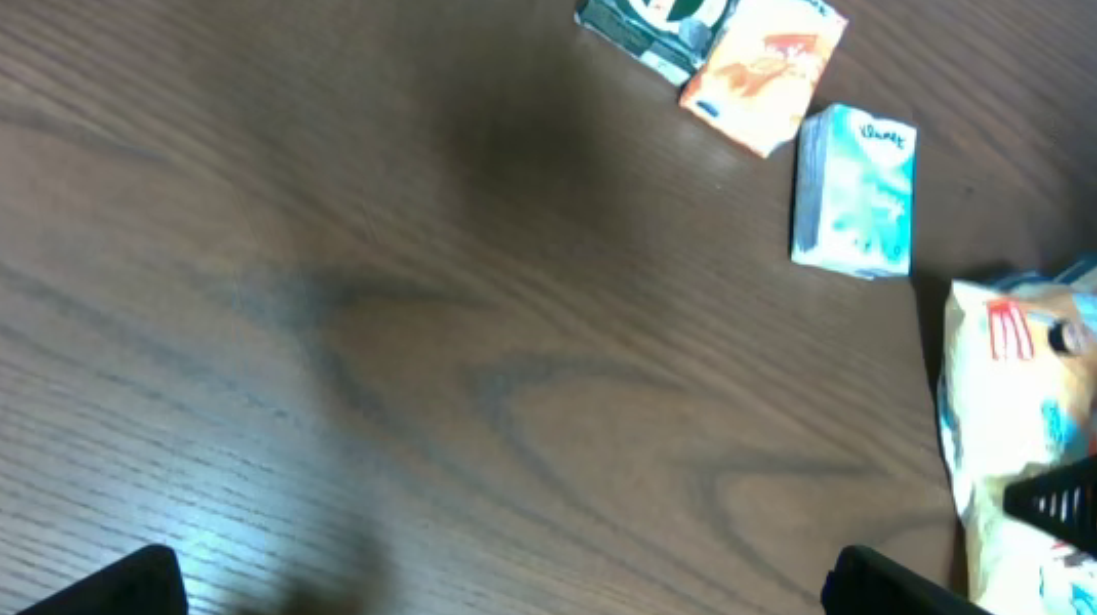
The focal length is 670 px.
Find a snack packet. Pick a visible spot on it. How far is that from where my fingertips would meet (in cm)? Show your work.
Where the fingertips would meet: pixel (491, 588), depth ≈ 9.5 cm
Snack packet: pixel (751, 87), depth ≈ 30.1 cm
Forward = object depth - fingertip depth = 30.1 - 9.5 = 20.6 cm
Right of the fingertips ≈ 11.6 cm
Down from the fingertips ≈ -15.4 cm
Distance = sqrt(forward^2 + right^2 + down^2) = sqrt(20.6^2 + 11.6^2 + (-15.4)^2) = 28.2 cm
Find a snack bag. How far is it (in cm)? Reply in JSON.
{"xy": [1038, 402], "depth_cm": 33.0}
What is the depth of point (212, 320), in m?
0.26
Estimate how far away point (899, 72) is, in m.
0.35
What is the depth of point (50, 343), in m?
0.24
